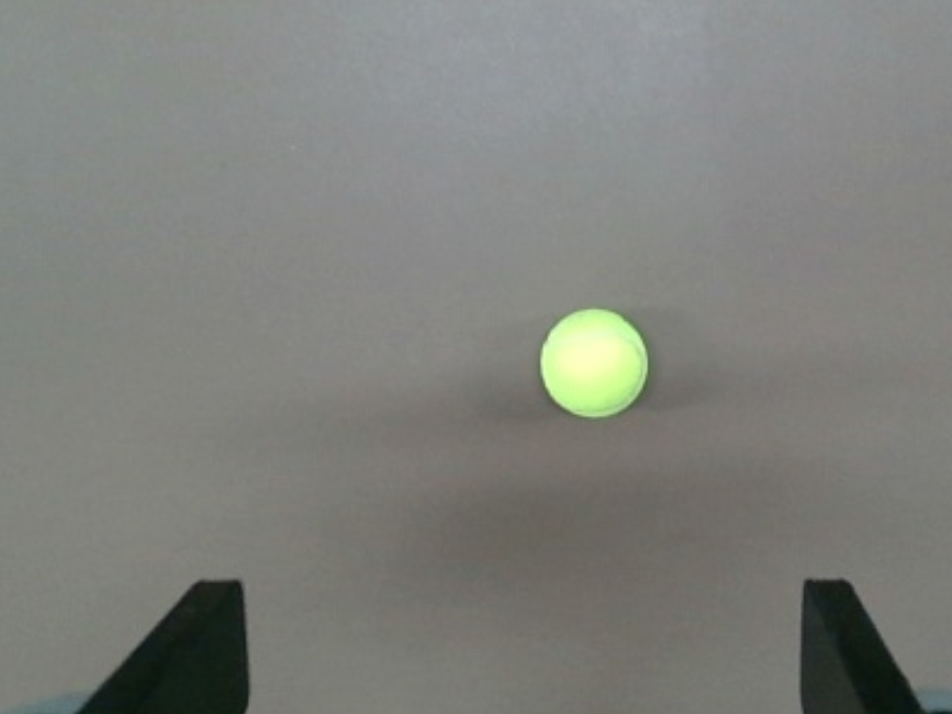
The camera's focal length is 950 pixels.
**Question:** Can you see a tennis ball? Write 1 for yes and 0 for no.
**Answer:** 1

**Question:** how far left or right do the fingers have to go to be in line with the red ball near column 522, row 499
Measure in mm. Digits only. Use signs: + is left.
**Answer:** Not in frame

